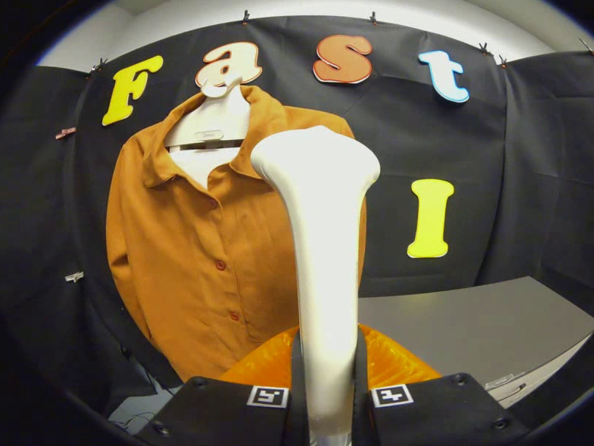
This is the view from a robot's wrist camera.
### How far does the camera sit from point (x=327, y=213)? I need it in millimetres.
116mm

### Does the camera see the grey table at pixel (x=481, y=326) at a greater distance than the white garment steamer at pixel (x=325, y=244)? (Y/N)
Y

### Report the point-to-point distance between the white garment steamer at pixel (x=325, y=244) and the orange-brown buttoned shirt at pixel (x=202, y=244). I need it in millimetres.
258mm

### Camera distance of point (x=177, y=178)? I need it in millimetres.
301mm

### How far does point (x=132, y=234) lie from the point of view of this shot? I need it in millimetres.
318mm

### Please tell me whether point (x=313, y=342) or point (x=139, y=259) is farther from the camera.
Point (x=139, y=259)

